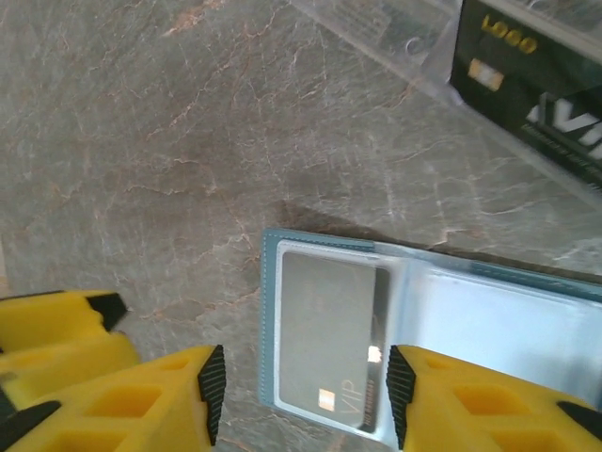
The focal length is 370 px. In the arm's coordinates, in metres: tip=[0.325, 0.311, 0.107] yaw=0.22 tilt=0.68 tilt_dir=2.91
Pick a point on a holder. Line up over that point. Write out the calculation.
Holder: at (489, 325)
Spot straight below the gripper: (415, 279)
Offset right in the image ≈ 0.030 m
Offset up in the image ≈ -0.013 m
Image right, in the arm's axes = (cos(yaw), sin(yaw)) = (cos(0.22), sin(0.22)) = (0.976, 0.218)
Image up, in the arm's axes = (-sin(yaw), cos(yaw)) = (-0.218, 0.976)
Move = offset right × image right + offset up × image up = 0.030 × (0.976, 0.218) + (-0.013) × (-0.218, 0.976) = (0.032, -0.006) m
Goal = tip + move = (0.325, 0.311) + (0.032, -0.006) = (0.357, 0.305) m
Distance to move = √(0.032² + (-0.006)²) = 0.033 m
Lined up already (within 0.02 m)? 0.033 ≥ 0.02, so no
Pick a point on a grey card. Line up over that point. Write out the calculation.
Grey card: at (328, 345)
Spot straight below the gripper: (415, 279)
Offset right in the image ≈ -0.041 m
Offset up in the image ≈ -0.040 m
Image right, in the arm's axes = (cos(yaw), sin(yaw)) = (cos(0.22), sin(0.22)) = (0.976, 0.218)
Image up, in the arm's axes = (-sin(yaw), cos(yaw)) = (-0.218, 0.976)
Move = offset right × image right + offset up × image up = -0.041 × (0.976, 0.218) + (-0.040) × (-0.218, 0.976) = (-0.031, -0.048) m
Goal = tip + move = (0.325, 0.311) + (-0.031, -0.048) = (0.294, 0.263) m
Distance to move = √((-0.031)² + (-0.048)²) = 0.057 m
Lined up already (within 0.02 m)? 0.057 ≥ 0.02, so no
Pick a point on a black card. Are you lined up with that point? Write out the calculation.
Black card: at (531, 65)
Spot straight below the gripper: (415, 279)
Offset right in the image ≈ 0.039 m
Offset up in the image ≈ 0.074 m
Image right, in the arm's axes = (cos(yaw), sin(yaw)) = (cos(0.22), sin(0.22)) = (0.976, 0.218)
Image up, in the arm's axes = (-sin(yaw), cos(yaw)) = (-0.218, 0.976)
Move = offset right × image right + offset up × image up = 0.039 × (0.976, 0.218) + 0.074 × (-0.218, 0.976) = (0.022, 0.081) m
Goal = tip + move = (0.325, 0.311) + (0.022, 0.081) = (0.347, 0.392) m
Distance to move = √(0.022² + 0.081²) = 0.084 m
Lined up (within 0.02 m)? 0.084 ≥ 0.02, so no
